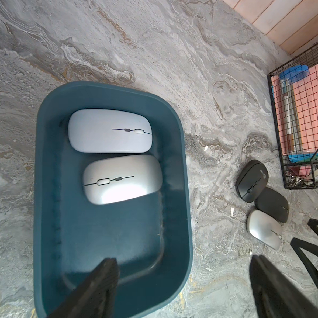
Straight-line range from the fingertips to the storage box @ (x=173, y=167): 18.1 cm.
